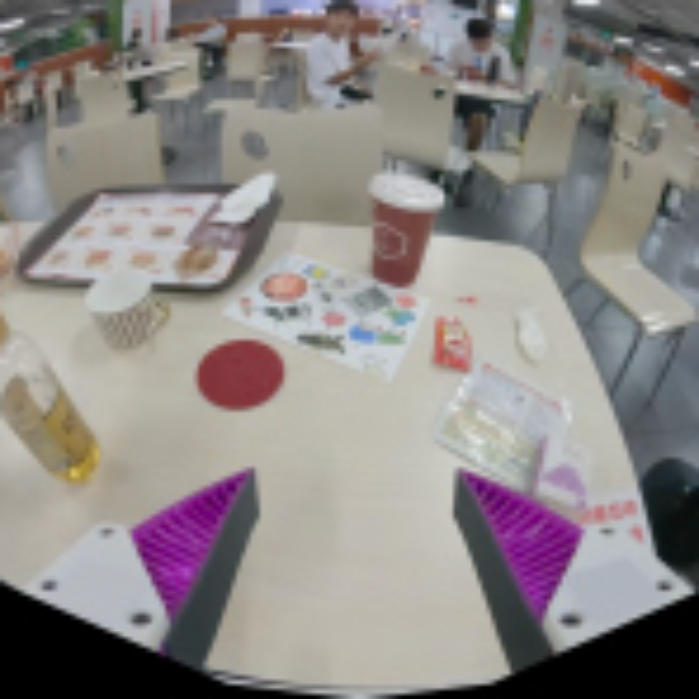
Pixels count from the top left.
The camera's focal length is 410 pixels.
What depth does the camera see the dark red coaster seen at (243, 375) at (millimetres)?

Its depth is about 405 millimetres.

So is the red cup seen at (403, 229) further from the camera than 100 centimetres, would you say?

No.

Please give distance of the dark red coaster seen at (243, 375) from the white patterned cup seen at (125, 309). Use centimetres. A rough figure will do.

Roughly 14 centimetres.

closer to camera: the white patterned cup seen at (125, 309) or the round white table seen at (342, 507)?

The round white table, it seems.

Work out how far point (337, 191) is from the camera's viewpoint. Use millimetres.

It's about 847 millimetres away.

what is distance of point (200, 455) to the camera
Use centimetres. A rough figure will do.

I'd estimate 34 centimetres.

